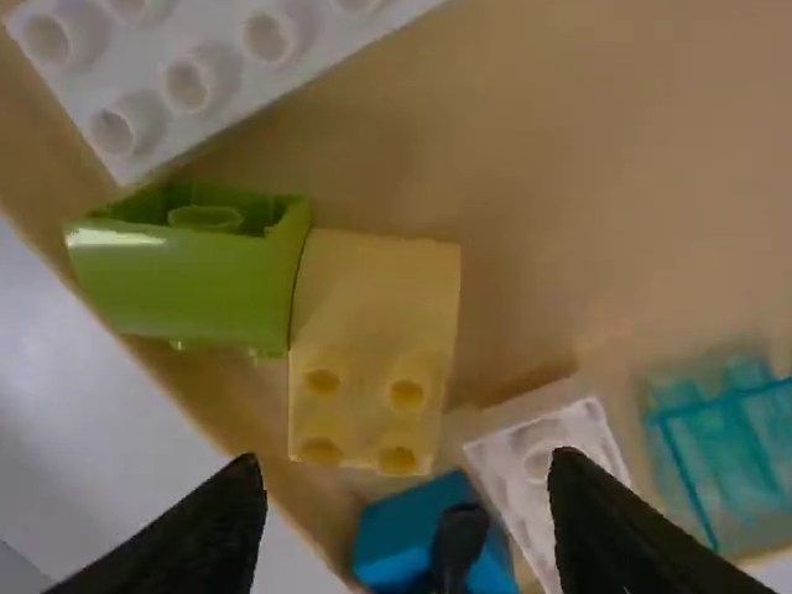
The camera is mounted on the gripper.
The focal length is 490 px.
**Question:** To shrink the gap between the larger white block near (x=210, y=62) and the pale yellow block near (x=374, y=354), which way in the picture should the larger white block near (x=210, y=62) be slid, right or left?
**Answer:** right

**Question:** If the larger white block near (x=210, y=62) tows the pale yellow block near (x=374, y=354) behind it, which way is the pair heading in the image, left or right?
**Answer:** left

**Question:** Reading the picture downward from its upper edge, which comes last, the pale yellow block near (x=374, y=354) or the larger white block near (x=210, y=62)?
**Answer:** the pale yellow block

